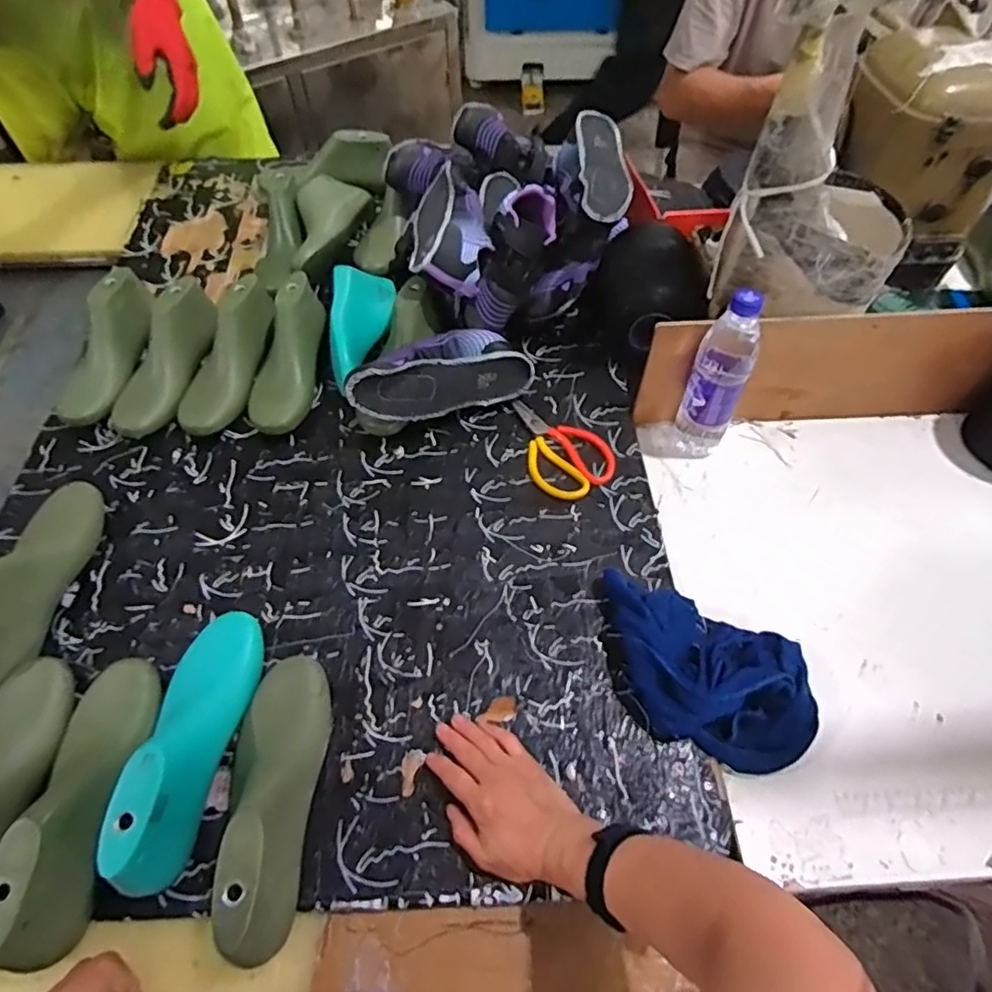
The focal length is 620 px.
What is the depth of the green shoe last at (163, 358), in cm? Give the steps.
Endpoints: (196, 280), (135, 438)
Actual size ≈ 22.7 cm
Apparent size = sqrt((196 - 135)^2 + (438 - 280)^2) = 169 px
Distance from the camera = focal length * actual size / apparent size = 620 * 22.7 / 169 = 83.3 cm
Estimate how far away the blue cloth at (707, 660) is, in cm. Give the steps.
Endpoints: (601, 637), (818, 729)
Actual size ≈ 23.0 cm
Apparent size = sqrt((818 - 601)^2 + (729 - 637)^2) = 236 px
Distance from the camera = focal length * actual size / apparent size = 620 * 23.0 / 236 = 60.4 cm
